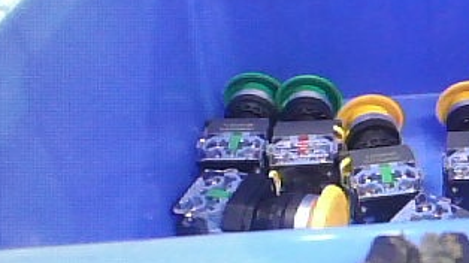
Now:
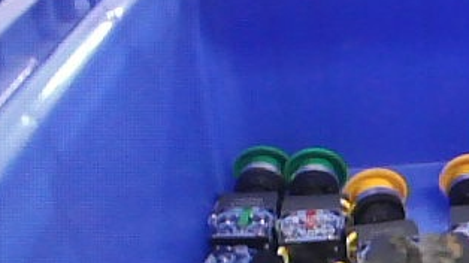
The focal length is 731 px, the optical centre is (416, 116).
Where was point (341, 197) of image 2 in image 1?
[334, 124]
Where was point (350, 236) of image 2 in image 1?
[343, 162]
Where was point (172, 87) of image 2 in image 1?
[156, 3]
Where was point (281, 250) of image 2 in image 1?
[272, 173]
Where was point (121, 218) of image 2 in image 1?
[102, 130]
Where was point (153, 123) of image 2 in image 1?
[135, 37]
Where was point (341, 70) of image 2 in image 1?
out of view
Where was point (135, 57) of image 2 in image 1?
out of view
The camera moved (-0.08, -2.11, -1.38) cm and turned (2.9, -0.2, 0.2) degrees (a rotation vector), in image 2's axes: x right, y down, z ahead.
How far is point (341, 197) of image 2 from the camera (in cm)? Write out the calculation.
In image 1: (334, 124)
Lens distortion: small
Corrected for the turn = (334, 124) rotated by (-2.9, 0.2, -0.2) degrees = (337, 161)
Parallax in y = 161 − 197 = -36 px
Pixels from centre = 161 − 116 = 45 px
Depth = (focal length × move down − pixels from centre × move ahead) ÷ parallax = (731 × (-2.11) − 45 × (-1.38)) ÷ (-36) = (-1542.41 − (-62.1)) ÷ (-36) = -1480.31 ÷ (-36) = 41.1 cm
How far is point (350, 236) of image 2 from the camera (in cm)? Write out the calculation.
In image 1: (343, 162)
Lens distortion: small
Corrected for the turn = (343, 162) rotated by (-2.9, 0.2, -0.2) degrees = (345, 200)
Parallax in y = 200 − 236 = -36 px
Pixels from centre = 200 − 116 = 84 px
Depth = (focal length × move down − pixels from centre × move ahead) ÷ parallax = (731 × (-2.11) − 84 × (-1.38)) ÷ (-36) = (-1542.41 − (-115.92)) ÷ (-36) = -1426.49 ÷ (-36) = 39.6 cm
